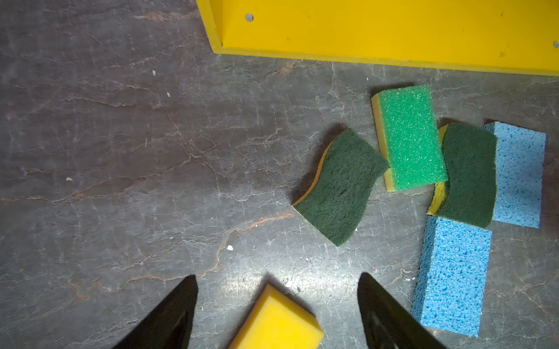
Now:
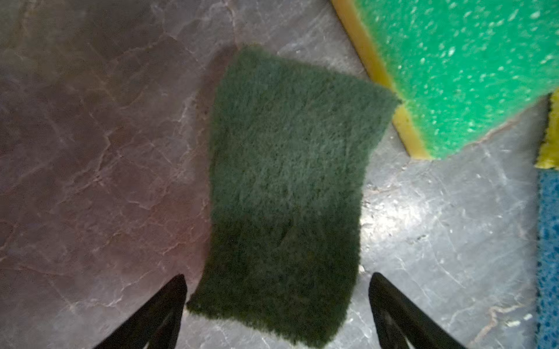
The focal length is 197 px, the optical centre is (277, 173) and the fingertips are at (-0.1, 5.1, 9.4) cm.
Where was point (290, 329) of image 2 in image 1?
[329, 233]
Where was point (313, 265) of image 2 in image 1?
[347, 209]
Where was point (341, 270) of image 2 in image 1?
[357, 214]
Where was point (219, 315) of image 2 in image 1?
[305, 215]
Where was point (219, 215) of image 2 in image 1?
[323, 176]
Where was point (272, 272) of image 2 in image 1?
[332, 206]
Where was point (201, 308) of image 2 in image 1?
[301, 208]
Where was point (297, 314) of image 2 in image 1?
[334, 227]
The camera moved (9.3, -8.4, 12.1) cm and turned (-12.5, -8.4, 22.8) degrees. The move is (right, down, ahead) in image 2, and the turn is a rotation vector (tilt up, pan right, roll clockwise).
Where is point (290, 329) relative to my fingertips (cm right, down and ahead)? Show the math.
In image 1: (329, 233)
Lens distortion: small
With the camera's turn undone = (329, 233) rotated by (12.5, 8.4, -22.8) degrees = (370, 160)
Disparity in y = 160 - 329 = -169 px
Pixels from centre = 160 - 173 = -13 px
Depth = (focal length * move down - pixels from centre * move ahead) / disparity = (197 * (-8.4) - (-13) * 12.1) / (-169) = (-1654.8 - (-157.3)) / (-169) = -1497.5 / (-169) = 8.9 cm
Right of the camera ~ 0.6 cm
Down from the camera ~ 6.6 cm
From the fingertips = (right, down, depth) - fingertips = (0.6, 6.6, 8.9) - (-0.1, 5.1, 9.4) = (0.7, 1.5, -0.5) cm
Between the fingers? maybe
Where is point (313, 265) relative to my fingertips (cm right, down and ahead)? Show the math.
In image 1: (347, 209)
Lens distortion: small
With the camera's turn undone = (347, 209) rotated by (12.5, 8.4, -22.8) degrees = (381, 130)
Disparity in y = 130 - 265 = -135 px
Pixels from centre = 130 - 173 = -43 px
Depth = (focal length * move down - pixels from centre * move ahead) / disparity = (197 * (-8.4) - (-43) * 12.1) / (-135) = (-1654.8 - (-520.3)) / (-135) = -1134.5 / (-135) = 8.4 cm
Right of the camera ~ 1.5 cm
Down from the camera ~ 3.7 cm
From the fingertips = (right, down, depth) - fingertips = (1.5, 3.7, 8.4) - (-0.1, 5.1, 9.4) = (1.6, -1.4, -1.0) cm
Between the fingers? maybe
